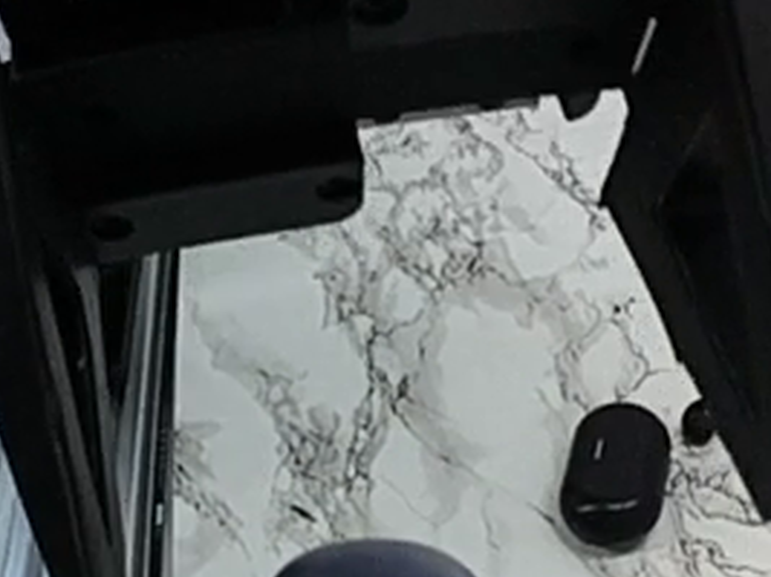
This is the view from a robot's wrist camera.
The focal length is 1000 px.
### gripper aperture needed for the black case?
Approximately 3.9cm

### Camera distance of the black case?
Approximately 36.4cm

